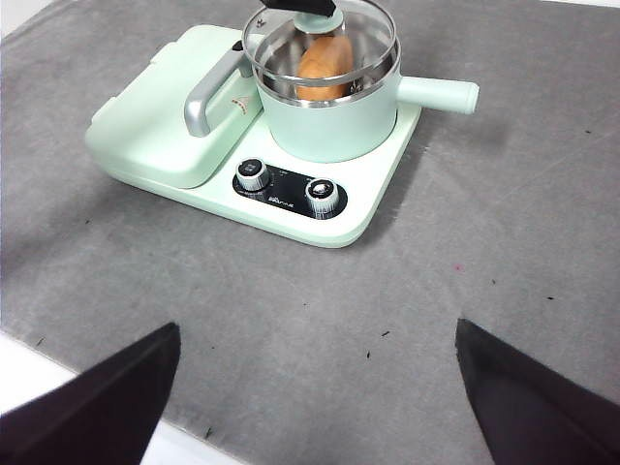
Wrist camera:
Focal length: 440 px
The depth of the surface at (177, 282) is 48.8 centimeters.
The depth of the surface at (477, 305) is 43.3 centimeters.
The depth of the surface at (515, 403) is 9.1 centimeters.
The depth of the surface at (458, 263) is 46.1 centimeters.
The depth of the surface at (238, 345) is 43.8 centimeters.
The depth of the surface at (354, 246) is 48.8 centimeters.
